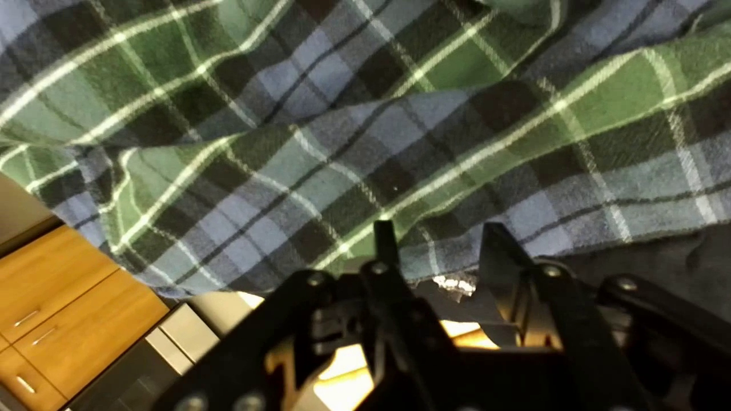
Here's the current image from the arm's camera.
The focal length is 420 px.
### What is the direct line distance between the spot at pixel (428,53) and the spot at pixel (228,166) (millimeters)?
Approx. 104 mm

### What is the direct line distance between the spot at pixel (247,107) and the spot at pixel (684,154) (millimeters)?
Approx. 192 mm

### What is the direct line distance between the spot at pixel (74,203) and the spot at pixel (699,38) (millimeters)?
Approx. 337 mm

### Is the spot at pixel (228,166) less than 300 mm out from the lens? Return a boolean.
True

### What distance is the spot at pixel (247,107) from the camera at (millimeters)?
Approx. 219 mm

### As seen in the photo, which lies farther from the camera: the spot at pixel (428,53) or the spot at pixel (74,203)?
The spot at pixel (74,203)

